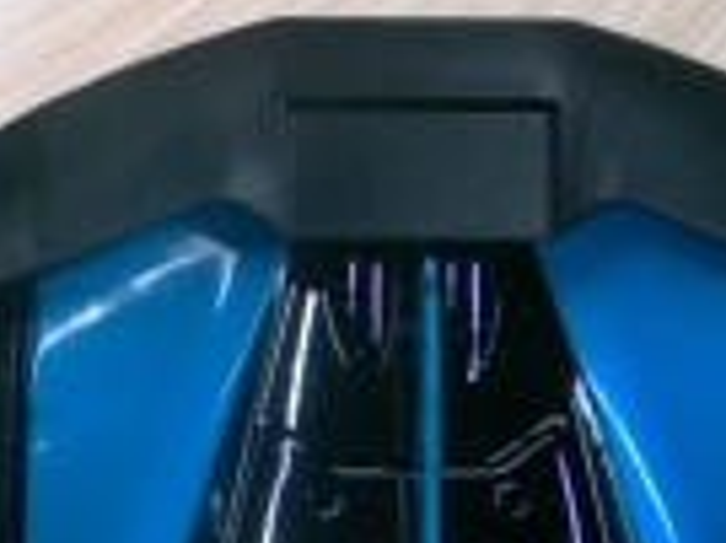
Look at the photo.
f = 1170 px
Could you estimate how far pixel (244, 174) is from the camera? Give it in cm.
7.1
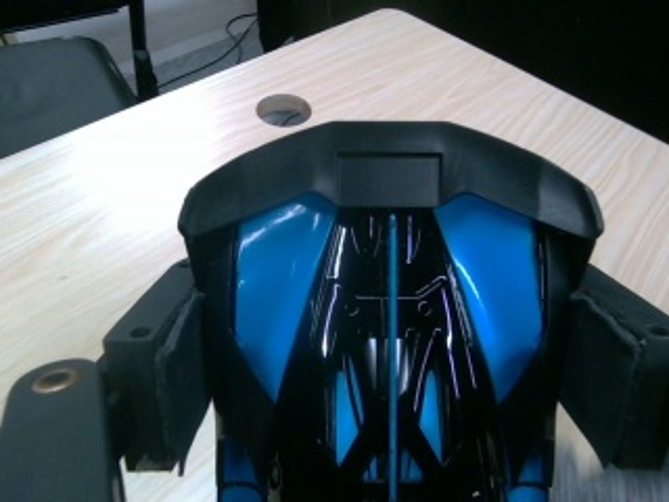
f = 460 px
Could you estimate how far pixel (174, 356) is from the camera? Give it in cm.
6.8
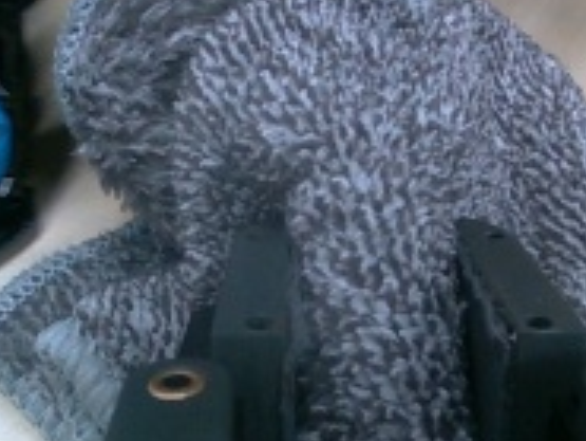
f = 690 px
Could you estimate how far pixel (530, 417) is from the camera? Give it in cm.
7.1
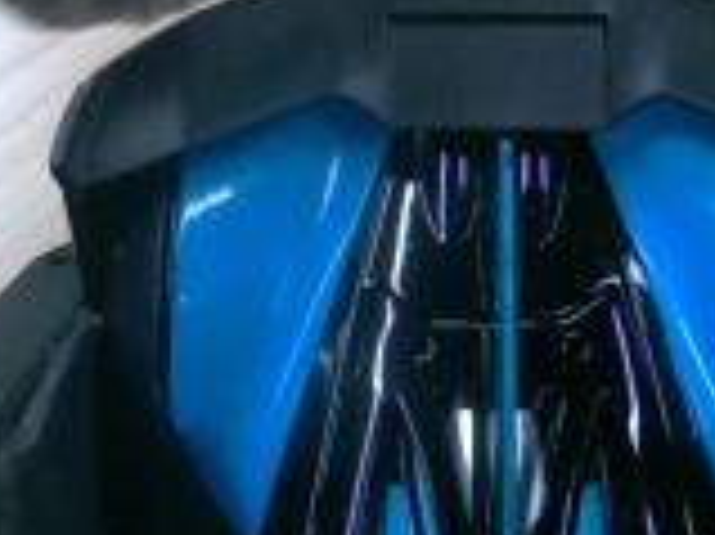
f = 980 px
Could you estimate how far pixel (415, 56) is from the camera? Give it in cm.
7.3
